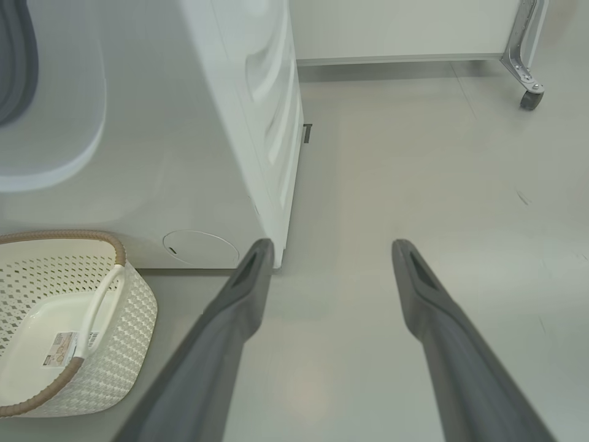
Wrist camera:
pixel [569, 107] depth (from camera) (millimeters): 736
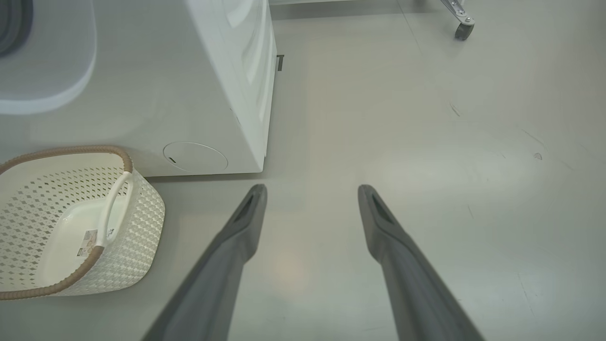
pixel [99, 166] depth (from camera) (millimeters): 409
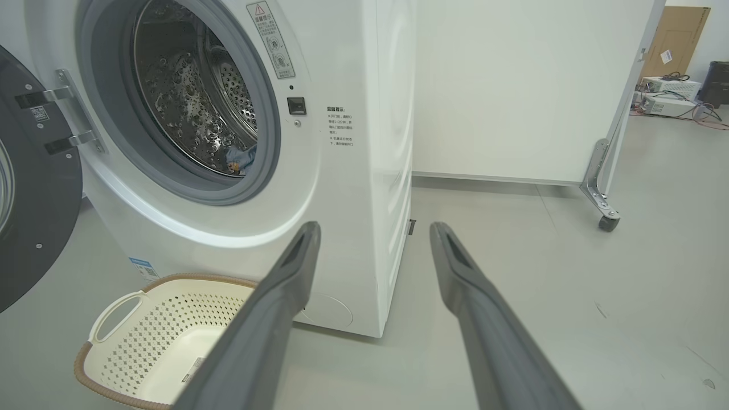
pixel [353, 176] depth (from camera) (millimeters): 356
